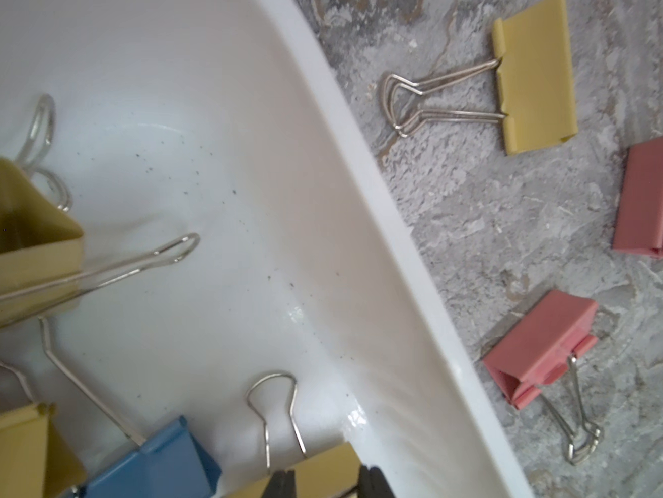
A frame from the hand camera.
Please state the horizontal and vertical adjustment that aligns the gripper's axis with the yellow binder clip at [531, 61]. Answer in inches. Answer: Right by 3.2 inches, up by 4.0 inches.
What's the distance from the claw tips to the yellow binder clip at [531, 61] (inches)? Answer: About 6.4 inches.
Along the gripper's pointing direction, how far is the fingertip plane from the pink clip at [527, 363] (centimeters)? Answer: About 5.3 centimeters.
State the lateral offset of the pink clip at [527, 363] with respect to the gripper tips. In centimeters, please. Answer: Right by 8.6 centimeters.
